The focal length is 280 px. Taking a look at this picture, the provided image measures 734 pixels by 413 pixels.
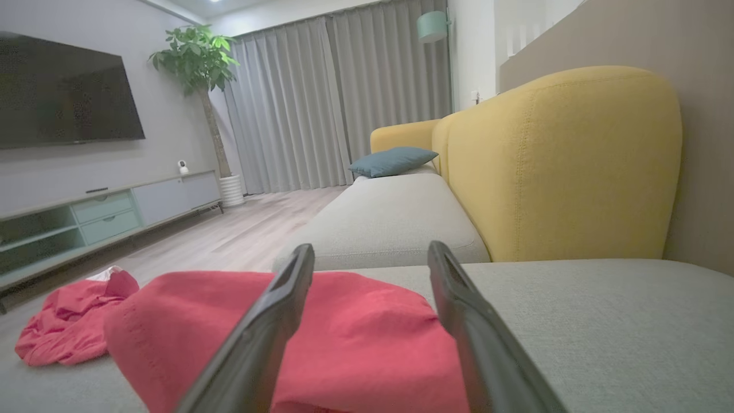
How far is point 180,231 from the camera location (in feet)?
8.506

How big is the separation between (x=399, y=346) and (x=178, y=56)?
377.7 cm

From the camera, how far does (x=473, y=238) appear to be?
2.282 ft

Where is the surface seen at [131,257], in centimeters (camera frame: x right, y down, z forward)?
(-173.4, 20.2, 203.8)

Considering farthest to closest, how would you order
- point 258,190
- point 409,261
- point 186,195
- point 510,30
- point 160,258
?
point 258,190, point 186,195, point 160,258, point 510,30, point 409,261

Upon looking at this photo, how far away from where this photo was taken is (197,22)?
10.990 ft

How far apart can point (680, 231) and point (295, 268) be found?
0.735 meters

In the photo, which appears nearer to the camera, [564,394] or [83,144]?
[564,394]

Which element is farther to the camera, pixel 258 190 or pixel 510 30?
pixel 258 190

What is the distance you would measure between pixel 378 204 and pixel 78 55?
9.008ft

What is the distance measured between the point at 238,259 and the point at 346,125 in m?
2.587

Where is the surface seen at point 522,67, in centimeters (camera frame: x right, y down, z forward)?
(69.8, -73.3, 125.2)

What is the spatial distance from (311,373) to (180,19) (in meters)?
4.380

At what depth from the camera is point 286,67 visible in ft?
11.769

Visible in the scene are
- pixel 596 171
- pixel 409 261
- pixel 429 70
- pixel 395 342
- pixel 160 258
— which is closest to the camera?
pixel 395 342

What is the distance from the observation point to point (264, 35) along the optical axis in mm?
3507

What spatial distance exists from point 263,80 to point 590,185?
161.56 inches

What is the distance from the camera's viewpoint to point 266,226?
2.342 metres

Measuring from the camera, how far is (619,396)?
216mm

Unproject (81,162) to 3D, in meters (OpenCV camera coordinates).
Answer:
(-2.192, -0.517, 2.081)

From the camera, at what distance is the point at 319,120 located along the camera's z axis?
372.9 cm

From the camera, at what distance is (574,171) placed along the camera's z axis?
1.637ft

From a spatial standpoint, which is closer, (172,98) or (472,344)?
(472,344)
